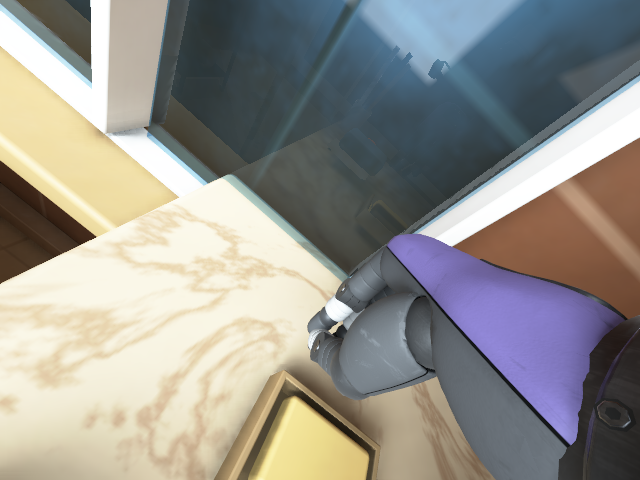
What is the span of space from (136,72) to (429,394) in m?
0.657

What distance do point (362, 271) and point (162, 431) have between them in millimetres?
218

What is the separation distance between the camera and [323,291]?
15.45 inches

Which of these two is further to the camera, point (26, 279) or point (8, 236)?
point (8, 236)

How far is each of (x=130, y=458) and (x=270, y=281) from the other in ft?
0.675

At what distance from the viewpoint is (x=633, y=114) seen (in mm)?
178

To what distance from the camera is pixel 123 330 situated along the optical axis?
224 mm

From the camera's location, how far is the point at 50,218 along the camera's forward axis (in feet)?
2.946

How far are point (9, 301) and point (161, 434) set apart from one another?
0.527 feet

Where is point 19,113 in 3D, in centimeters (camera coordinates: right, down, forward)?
(-40.4, -17.0, 32.9)

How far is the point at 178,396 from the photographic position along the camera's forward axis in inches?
8.69

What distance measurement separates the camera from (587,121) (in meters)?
0.213

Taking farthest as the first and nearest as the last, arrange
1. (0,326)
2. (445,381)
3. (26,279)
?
1. (26,279)
2. (0,326)
3. (445,381)

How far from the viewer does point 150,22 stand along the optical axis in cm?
31.1

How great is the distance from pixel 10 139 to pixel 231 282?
0.328 m

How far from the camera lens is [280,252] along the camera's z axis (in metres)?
0.386

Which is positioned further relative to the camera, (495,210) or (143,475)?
(495,210)

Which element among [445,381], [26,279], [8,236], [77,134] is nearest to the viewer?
[445,381]

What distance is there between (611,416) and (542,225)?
0.410 meters

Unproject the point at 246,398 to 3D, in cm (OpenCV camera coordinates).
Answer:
(-7.5, 16.2, 25.0)

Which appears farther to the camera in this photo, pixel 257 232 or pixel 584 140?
pixel 257 232

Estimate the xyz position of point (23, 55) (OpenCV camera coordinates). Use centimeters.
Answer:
(-44.6, -27.8, 36.8)

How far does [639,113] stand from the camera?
176 mm
